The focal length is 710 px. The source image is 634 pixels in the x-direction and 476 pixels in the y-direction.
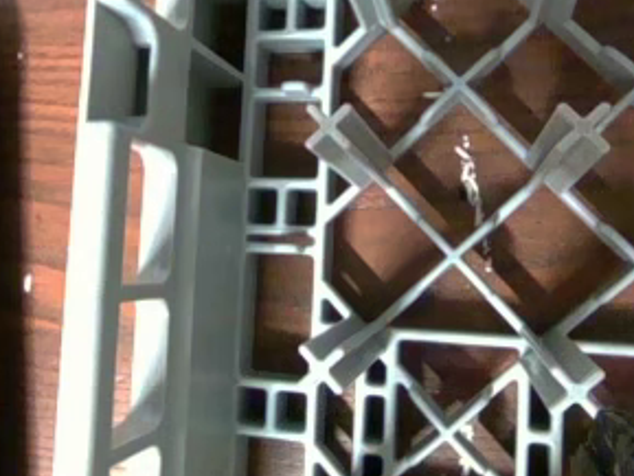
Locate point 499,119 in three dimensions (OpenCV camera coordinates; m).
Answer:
(0.057, -0.037, 0.226)

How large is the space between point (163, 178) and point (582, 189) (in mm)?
133

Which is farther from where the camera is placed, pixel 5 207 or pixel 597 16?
pixel 5 207

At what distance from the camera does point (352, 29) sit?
0.245m

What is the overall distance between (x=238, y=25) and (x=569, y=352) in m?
0.151

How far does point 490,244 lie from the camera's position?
0.238 meters

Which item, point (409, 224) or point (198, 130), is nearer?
point (198, 130)

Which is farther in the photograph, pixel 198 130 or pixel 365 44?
pixel 365 44

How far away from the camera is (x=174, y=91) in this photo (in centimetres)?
19.3

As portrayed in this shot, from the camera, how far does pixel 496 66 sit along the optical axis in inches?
9.42

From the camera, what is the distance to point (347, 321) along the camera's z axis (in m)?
0.223

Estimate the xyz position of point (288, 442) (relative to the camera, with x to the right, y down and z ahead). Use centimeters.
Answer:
(-1.0, 7.1, 24.9)

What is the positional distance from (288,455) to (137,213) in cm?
10.5

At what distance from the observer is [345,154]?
0.180 metres

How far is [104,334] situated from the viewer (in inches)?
6.43

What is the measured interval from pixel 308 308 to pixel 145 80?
10.3 centimetres

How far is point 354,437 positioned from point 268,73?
0.419 feet

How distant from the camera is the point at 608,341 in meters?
0.229

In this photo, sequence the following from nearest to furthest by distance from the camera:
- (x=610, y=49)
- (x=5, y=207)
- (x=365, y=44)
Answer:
(x=610, y=49) < (x=365, y=44) < (x=5, y=207)

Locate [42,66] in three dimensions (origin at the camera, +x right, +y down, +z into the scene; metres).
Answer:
(-0.112, -0.070, 0.281)

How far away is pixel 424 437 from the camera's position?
227 millimetres

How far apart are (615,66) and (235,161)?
0.123 metres

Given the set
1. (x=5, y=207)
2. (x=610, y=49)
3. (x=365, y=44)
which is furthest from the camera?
(x=5, y=207)
